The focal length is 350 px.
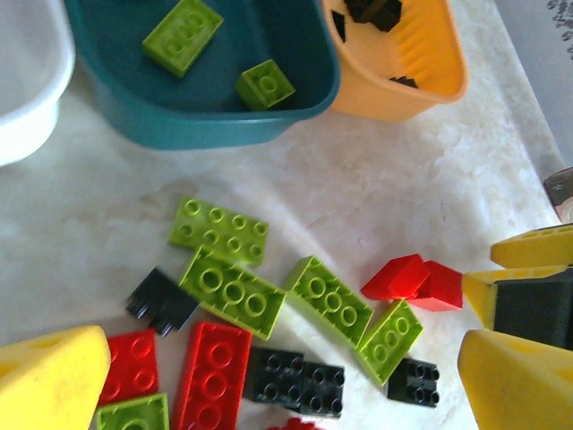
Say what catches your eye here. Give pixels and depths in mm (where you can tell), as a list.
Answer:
- black bricks [372,11]
- red brick [295,424]
- lime brick [132,415]: 172 mm

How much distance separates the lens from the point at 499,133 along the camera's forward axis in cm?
46.1

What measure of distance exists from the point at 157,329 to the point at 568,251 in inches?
11.15

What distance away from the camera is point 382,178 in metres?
0.332

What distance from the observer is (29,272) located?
0.185 metres

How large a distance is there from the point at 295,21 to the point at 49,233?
22.5 cm

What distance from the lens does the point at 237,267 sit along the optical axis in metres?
0.217

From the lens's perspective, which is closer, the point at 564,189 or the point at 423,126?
the point at 423,126

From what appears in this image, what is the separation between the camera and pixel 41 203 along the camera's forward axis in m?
0.197

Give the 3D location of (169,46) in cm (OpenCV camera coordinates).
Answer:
(-7.9, -12.2, 24.9)

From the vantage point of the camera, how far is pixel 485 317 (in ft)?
0.717

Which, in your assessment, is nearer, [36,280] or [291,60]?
[36,280]

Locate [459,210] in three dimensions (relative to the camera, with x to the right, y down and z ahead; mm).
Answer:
(191, -8, 374)

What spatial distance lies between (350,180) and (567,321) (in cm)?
17.9

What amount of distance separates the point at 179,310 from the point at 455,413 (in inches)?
10.08

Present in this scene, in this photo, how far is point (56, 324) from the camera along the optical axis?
7.28 inches

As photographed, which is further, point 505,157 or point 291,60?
point 505,157

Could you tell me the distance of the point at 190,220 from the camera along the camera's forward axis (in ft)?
0.737
